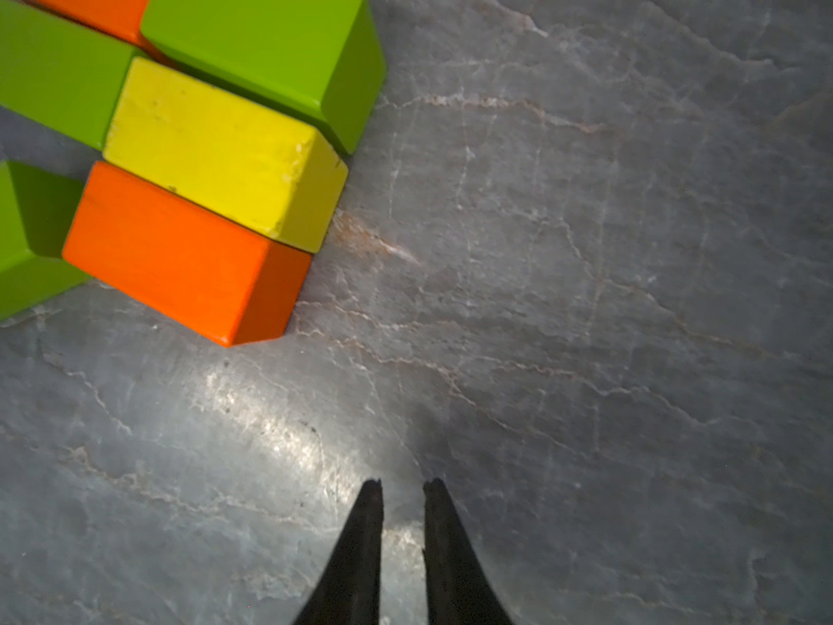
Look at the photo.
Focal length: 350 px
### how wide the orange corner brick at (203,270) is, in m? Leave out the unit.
0.029

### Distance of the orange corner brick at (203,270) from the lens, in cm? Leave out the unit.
9.5

